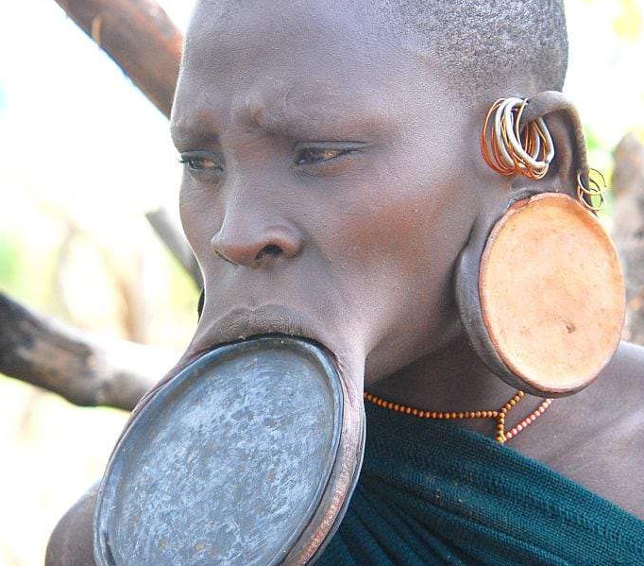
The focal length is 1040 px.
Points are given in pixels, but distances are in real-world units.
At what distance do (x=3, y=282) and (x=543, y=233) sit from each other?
17353 millimetres

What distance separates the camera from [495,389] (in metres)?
2.03

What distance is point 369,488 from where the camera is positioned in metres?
2.02

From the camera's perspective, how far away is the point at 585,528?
190 cm

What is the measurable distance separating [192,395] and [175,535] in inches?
9.4

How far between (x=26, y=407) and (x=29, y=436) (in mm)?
508

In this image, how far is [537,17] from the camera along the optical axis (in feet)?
6.17

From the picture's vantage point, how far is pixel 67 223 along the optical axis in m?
13.0

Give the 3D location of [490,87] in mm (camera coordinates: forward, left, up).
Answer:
(1782, -288, 334)

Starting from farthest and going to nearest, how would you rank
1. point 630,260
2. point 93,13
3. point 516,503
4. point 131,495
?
point 630,260 > point 93,13 > point 516,503 > point 131,495

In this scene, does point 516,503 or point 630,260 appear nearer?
point 516,503

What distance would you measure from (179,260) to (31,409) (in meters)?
8.83

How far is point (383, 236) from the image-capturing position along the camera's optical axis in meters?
1.66

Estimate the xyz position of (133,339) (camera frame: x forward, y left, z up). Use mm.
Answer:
(11054, 2006, -603)

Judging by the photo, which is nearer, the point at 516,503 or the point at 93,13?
the point at 516,503

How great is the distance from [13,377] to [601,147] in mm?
2981

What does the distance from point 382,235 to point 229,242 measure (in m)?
0.24

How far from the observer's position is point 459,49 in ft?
5.67

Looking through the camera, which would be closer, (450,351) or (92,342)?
(450,351)

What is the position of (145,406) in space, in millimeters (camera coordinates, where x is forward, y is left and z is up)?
(1671, 284, -199)

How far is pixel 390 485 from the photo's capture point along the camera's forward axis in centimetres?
199

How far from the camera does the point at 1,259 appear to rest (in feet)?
58.6

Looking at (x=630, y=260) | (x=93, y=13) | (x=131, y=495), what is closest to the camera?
(x=131, y=495)
